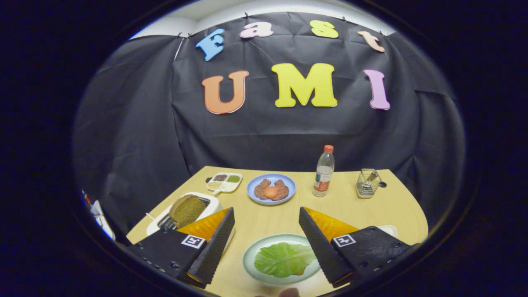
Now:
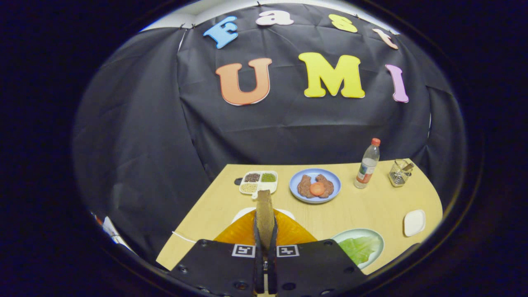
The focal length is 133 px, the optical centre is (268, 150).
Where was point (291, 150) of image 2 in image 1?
[262, 157]
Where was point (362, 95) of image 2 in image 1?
[334, 103]
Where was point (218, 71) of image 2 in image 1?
[203, 82]
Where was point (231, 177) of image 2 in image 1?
[204, 176]
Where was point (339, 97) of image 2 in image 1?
[310, 106]
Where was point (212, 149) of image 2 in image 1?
[194, 152]
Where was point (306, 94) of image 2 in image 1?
[276, 104]
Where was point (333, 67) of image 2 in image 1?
[304, 76]
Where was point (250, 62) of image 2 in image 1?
[230, 75]
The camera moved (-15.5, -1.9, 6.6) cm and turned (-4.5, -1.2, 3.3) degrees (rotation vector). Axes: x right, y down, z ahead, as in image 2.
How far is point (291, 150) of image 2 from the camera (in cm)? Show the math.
Same point in image 1: (262, 157)
Lens distortion: small
Without the rotation = (262, 157) rotated by (4.5, 1.2, -3.3) degrees = (265, 147)
Parallax in x = 265 - 291 = -26 px
Pixels from centre = 265 - 268 = -3 px
Depth = (focal length * move right - pixels from centre * move ahead) / parallax = (133 * (-15.5) - (-3) * 6.6) / (-26) = (-2061.5 - (-19.8)) / (-26) = -2041.7 / (-26) = 78.5 cm
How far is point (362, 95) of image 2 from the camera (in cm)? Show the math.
Same point in image 1: (334, 103)
Lens distortion: too large to triangulate
Depth ~ 54.7 cm
